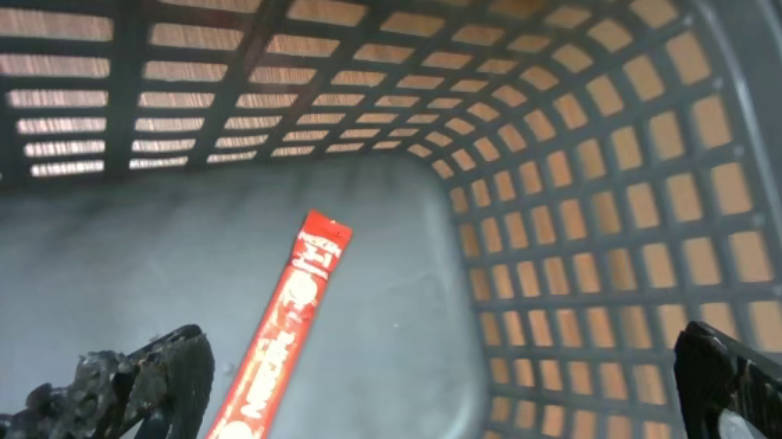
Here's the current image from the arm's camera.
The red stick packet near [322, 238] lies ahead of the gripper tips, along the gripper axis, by 177 mm.
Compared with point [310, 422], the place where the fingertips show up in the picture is higher.
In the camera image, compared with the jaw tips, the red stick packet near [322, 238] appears higher.
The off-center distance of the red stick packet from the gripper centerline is 79 mm to the left.
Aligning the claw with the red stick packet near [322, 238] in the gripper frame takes 79 mm to the left and 84 mm down.
